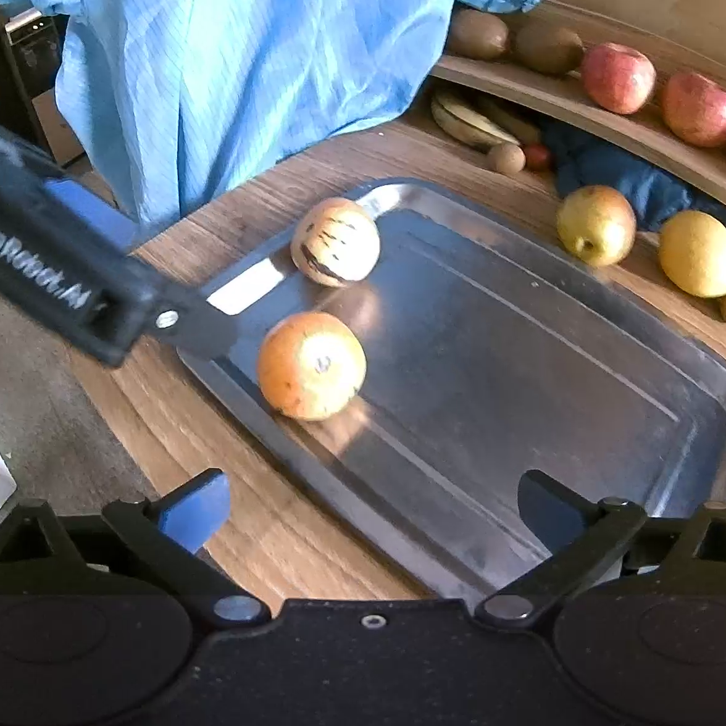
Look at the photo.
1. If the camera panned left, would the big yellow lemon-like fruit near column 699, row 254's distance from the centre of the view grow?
Yes
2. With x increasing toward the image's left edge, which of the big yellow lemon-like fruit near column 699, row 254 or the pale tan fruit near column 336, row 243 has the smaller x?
The big yellow lemon-like fruit
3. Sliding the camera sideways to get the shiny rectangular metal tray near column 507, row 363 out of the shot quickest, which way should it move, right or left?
Left
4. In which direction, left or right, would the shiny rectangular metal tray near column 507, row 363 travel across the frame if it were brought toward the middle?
Left
